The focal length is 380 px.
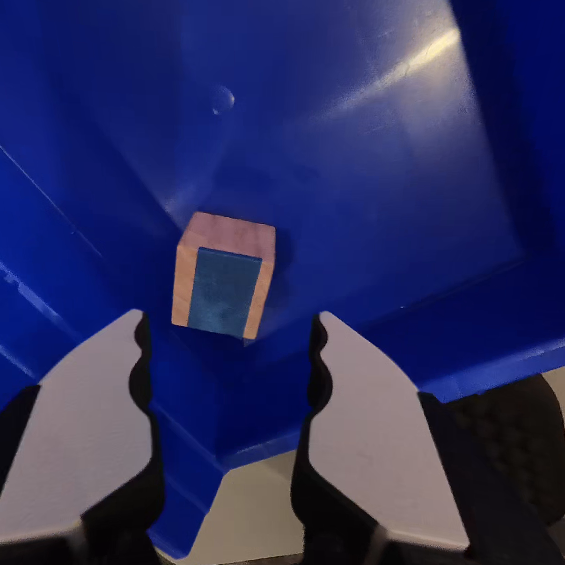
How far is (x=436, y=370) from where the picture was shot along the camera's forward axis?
0.559ft

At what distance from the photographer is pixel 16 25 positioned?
145 millimetres

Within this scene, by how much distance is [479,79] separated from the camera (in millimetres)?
159

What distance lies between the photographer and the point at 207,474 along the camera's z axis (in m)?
0.185

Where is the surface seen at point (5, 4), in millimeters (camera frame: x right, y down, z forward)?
(-102, -99, 142)

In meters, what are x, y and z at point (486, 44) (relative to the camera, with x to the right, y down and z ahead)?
(0.068, -0.078, 0.154)

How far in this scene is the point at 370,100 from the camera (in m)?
0.161

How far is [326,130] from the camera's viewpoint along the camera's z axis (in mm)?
165

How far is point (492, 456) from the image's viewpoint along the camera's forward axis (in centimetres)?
23.6

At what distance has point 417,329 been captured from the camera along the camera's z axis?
19.2 cm

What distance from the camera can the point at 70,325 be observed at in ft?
0.502

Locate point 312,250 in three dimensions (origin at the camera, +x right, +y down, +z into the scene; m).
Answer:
(0.013, -0.013, 0.188)
